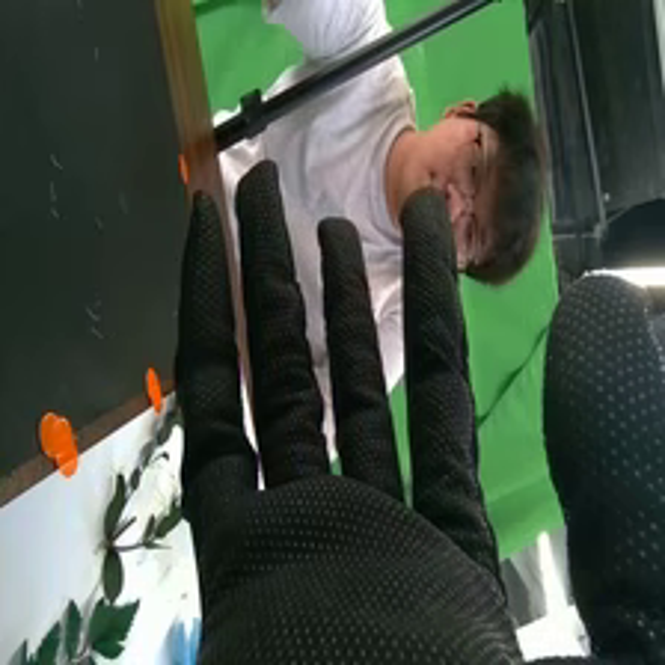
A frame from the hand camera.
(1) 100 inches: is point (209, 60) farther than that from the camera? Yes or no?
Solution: no
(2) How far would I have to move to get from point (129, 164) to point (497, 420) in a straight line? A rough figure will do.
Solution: About 55 inches, straight-line.
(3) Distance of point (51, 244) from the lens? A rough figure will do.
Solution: Maybe 7 inches.
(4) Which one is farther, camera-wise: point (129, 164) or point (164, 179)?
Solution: Point (164, 179), by depth.
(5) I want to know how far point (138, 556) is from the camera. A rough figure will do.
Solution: Somewhere near 8 inches.
